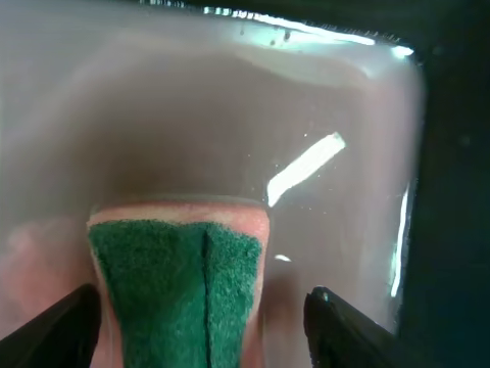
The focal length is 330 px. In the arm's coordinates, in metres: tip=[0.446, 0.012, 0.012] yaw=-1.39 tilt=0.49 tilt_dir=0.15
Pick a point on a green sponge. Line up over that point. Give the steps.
Green sponge: at (173, 276)
Going straight down, the gripper lands at: (200, 302)
Error right in the image: about -0.007 m
Error up in the image: about 0.011 m
Image right, in the arm's axes = (cos(yaw), sin(yaw)) = (cos(-1.39), sin(-1.39)) = (0.180, -0.984)
Image up, in the arm's axes = (-sin(yaw), cos(yaw)) = (0.984, 0.180)
Move = error right * image right + error up * image up = -0.007 * (0.180, -0.984) + 0.011 * (0.984, 0.180) = (0.010, 0.009) m
Goal = tip + move = (0.446, 0.012) + (0.010, 0.009) = (0.456, 0.021) m
Length of the move = sqrt(0.010^2 + 0.009^2) = 0.013 m
Lined up before moving (within 0.02 m)? 0.013 < 0.02, so yes
